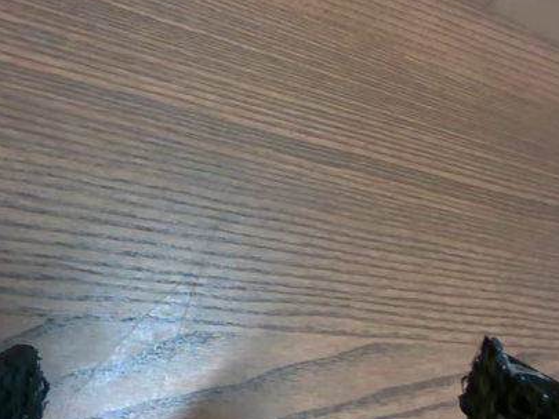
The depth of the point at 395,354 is 201 mm.
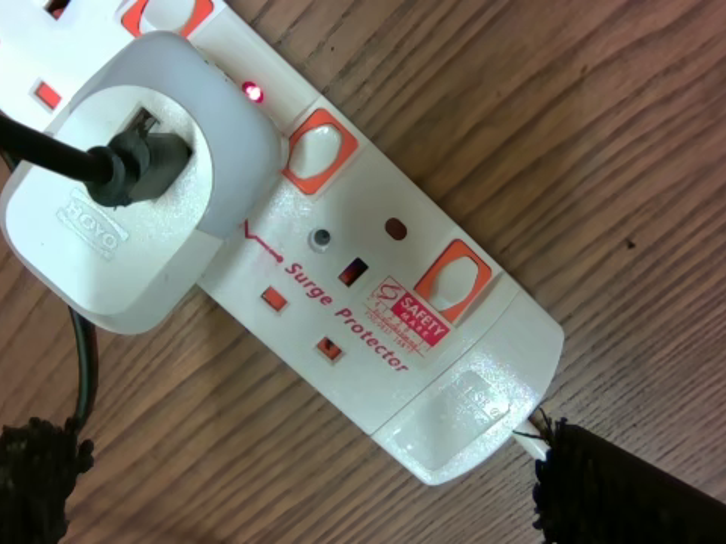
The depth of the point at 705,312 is 171 mm.
